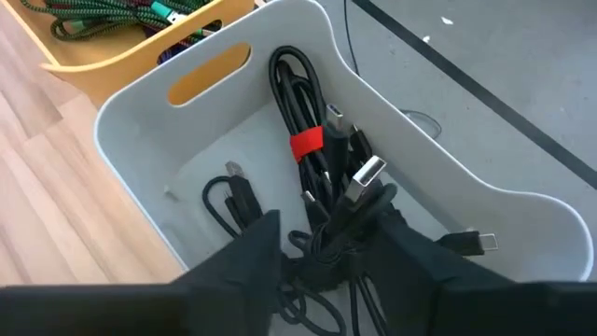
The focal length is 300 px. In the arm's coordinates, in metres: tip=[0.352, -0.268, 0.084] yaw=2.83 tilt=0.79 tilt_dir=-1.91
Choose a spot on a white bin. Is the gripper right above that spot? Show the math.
White bin: pixel (140, 121)
Where the gripper would land: (309, 257)
Error right in the picture ~ -0.093 m
Error up in the picture ~ 0.059 m
Picture right, in the arm's axes = (cos(yaw), sin(yaw)) = (cos(2.83), sin(2.83)) = (-0.952, 0.307)
Picture up, in the arm's axes = (-sin(yaw), cos(yaw)) = (-0.307, -0.952)
Move = error right * picture right + error up * picture up = -0.093 * (-0.952, 0.307) + 0.059 * (-0.307, -0.952) = (0.070, -0.085) m
Target = tip + move = (0.352, -0.268) + (0.070, -0.085) = (0.422, -0.353) m
Length of the move = sqrt(0.070**2 + (-0.085)**2) = 0.110 m
Lined up (within 0.02 m)? 0.110 >= 0.02, so no
